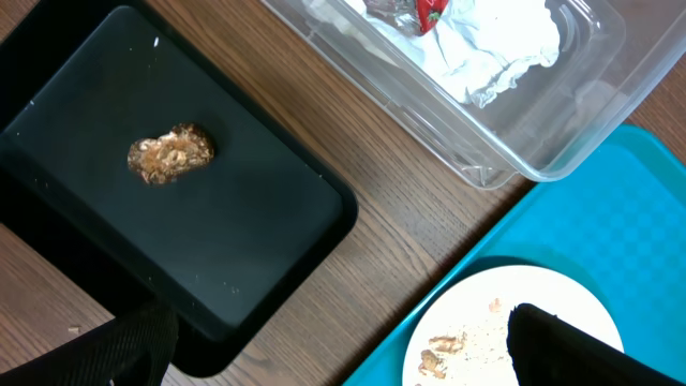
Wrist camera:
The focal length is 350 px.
Q1. If arms enter from the left and right edges of the photo and the nearer arm always does the grasp, should the left arm take the black tray seen at x=212, y=241?
A1. Yes.

Q2. Of the right or left border of the picture, which does the plate seen at x=463, y=322 sit nearer to?
A2. Right.

Q3. If the robot grabbed at the view's centre and missed the small brown food scrap seen at x=165, y=157, which way should the next attempt move, right or left?
A3. Left.

